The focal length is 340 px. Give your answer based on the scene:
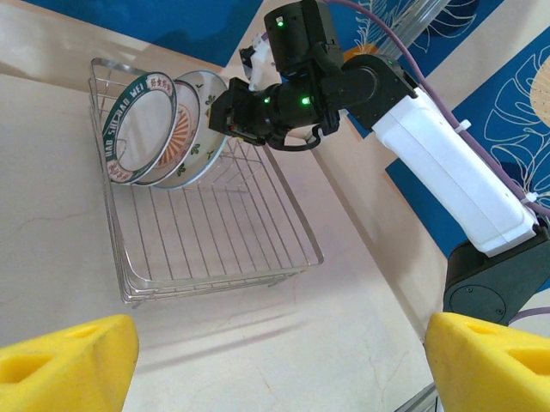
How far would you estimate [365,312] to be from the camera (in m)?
0.704

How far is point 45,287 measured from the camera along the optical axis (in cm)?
39.8

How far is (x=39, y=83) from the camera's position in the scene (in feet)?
1.896

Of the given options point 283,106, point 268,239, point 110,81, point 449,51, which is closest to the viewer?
point 283,106

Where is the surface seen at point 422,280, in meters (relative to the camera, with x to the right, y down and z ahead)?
(0.362, 0.184, 0.830)

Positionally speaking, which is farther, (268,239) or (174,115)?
(268,239)

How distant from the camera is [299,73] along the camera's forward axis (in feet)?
1.206

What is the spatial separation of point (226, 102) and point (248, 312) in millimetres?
322

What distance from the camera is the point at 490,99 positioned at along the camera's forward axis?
0.727m

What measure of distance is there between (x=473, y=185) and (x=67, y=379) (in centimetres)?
36.0

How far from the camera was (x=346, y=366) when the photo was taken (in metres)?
0.587

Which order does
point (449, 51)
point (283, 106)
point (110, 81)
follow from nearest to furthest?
point (283, 106), point (110, 81), point (449, 51)

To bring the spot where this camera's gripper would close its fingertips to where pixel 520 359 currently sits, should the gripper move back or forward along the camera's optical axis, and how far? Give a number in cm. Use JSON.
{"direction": "back", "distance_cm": 2.4}

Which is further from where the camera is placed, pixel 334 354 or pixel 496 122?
pixel 496 122

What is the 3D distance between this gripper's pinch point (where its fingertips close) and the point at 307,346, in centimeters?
51.5

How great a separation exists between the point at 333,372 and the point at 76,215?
46.9cm

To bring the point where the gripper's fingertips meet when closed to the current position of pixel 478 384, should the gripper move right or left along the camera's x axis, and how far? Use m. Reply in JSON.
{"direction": "right", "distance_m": 0.041}

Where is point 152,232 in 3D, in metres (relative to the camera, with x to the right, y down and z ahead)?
(-0.191, 0.041, 0.525)

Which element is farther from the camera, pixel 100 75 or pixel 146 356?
pixel 100 75

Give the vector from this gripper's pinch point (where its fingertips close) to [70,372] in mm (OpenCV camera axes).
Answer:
(-42, -2, -27)

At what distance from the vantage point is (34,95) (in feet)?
1.819

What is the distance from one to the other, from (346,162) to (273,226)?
399 mm

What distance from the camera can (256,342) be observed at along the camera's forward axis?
0.514 metres

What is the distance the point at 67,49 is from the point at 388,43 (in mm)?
728

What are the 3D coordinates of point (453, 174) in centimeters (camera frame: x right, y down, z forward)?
(17.8, -3.1, 33.7)

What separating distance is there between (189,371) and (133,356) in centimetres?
38.7

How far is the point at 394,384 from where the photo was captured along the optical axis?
625 millimetres
